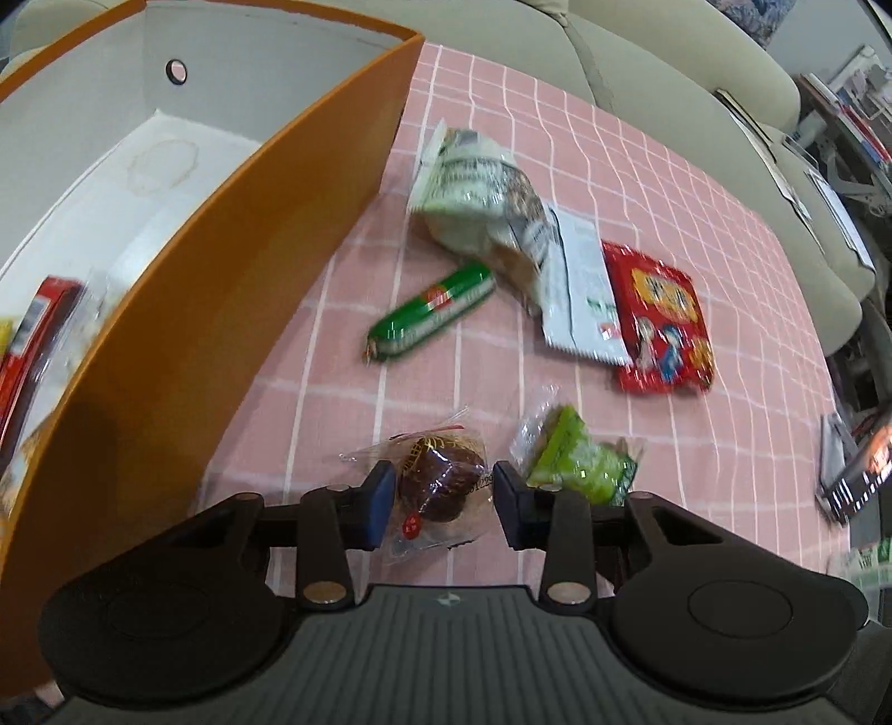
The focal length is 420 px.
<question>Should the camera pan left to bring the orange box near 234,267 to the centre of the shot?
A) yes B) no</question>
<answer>A</answer>
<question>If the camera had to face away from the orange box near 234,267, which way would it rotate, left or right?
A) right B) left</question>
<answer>A</answer>
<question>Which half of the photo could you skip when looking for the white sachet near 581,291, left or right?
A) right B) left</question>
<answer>B</answer>
